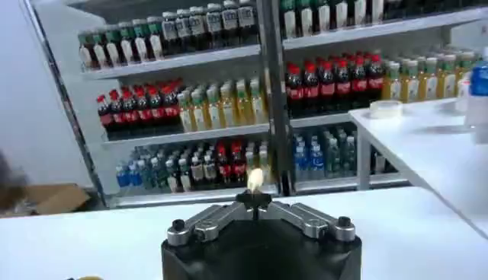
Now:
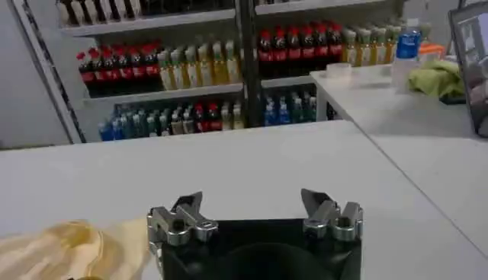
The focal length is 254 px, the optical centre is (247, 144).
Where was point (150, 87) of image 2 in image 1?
[169, 129]
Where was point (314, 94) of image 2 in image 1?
[352, 133]
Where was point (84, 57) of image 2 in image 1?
[104, 99]
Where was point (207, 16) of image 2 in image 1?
[231, 53]
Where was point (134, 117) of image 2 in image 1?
[152, 160]
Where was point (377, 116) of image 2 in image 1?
[465, 179]
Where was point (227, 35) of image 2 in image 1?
[253, 72]
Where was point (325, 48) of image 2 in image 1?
[364, 82]
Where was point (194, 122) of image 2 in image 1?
[216, 165]
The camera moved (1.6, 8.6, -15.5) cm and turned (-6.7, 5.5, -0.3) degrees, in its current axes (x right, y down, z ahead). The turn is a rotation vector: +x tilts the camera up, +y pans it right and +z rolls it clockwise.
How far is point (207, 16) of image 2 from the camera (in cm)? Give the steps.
In image 1: (231, 53)
Lens distortion: small
Without the rotation = (231, 53) rotated by (6.7, -5.5, 0.3) degrees = (205, 16)
Disparity in x = 205 - 207 = -2 px, too small to triangulate
Estimated depth ≈ 121.5 cm
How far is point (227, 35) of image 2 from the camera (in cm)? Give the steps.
In image 1: (253, 72)
Lens distortion: small
Without the rotation = (253, 72) rotated by (6.7, -5.5, 0.3) degrees = (229, 38)
Disparity in y = 38 - 35 = 3 px, too small to triangulate
Estimated depth ≈ 154.1 cm
